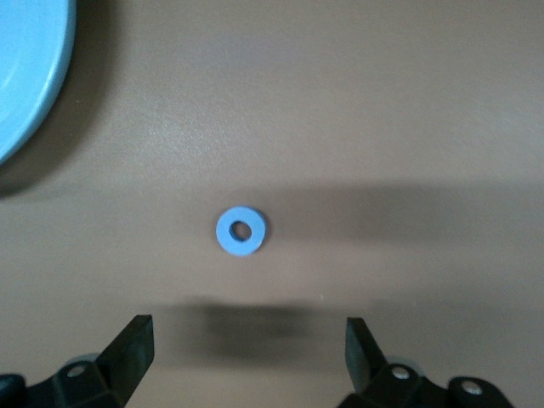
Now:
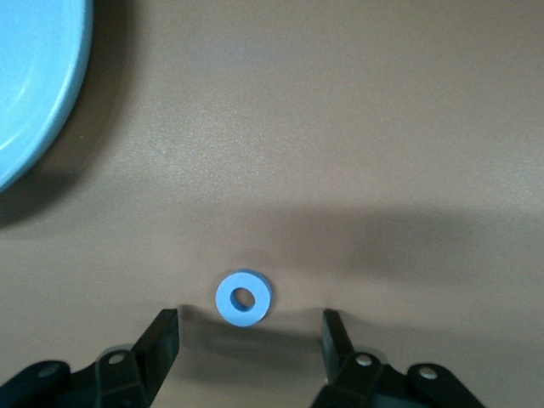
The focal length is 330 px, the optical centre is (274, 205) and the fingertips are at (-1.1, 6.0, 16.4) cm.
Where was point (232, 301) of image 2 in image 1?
[231, 234]
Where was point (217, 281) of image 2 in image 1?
[216, 219]
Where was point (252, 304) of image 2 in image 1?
[249, 235]
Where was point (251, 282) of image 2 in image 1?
[247, 215]
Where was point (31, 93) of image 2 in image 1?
[16, 82]
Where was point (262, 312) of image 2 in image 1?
[258, 240]
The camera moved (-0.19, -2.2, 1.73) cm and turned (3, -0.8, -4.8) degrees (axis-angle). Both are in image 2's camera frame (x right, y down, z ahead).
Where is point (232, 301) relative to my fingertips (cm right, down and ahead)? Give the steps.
Same point in image 1: (231, 234)
Lens distortion: small
Corrected for the turn = (231, 234) rotated by (-3, 0.8, 4.8) degrees = (232, 248)
Shift in y = 248 - 301 = -53 px
Pixels from centre = 248 - 205 = 43 px
Depth = (focal length * move down - pixels from centre * move ahead) / shift = (330 * (-2.2) - 43 * 1.73) / (-53) = (-726 - 74.39) / (-53) = -800.39 / (-53) = 15.1 cm
Right of the camera = (x - centre x) * depth / focal length = (232 - 274) * 15.1 / 330 = -1.9 cm
Down from the camera = (y - centre y) * depth / focal length = (301 - 205) * 15.1 / 330 = 4.4 cm
Offset = (right, down, depth) - fingertips = (-1.9, 4.4, 15.1) - (-1.1, 6.0, 16.4) = (-0.8, -1.6, -1.3) cm
Between the fingers? maybe
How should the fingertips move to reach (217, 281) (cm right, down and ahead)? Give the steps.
Same point in image 1: (216, 219)
Lens distortion: small
Corrected for the turn = (216, 219) rotated by (-3, 0.8, 4.8) degrees = (219, 232)
Shift in y = 232 - 281 = -49 px
Pixels from centre = 232 - 205 = 27 px
Depth = (focal length * move down - pixels from centre * move ahead) / shift = (330 * (-2.2) - 27 * 1.73) / (-49) = (-726 - 46.71) / (-49) = -772.71 / (-49) = 15.8 cm
Right of the camera = (x - centre x) * depth / focal length = (217 - 274) * 15.8 / 330 = -2.7 cm
Down from the camera = (y - centre y) * depth / focal length = (281 - 205) * 15.8 / 330 = 3.6 cm
Offset = (right, down, depth) - fingertips = (-2.7, 3.6, 15.8) - (-1.1, 6.0, 16.4) = (-1.6, -2.4, -0.6) cm
Between the fingers? no
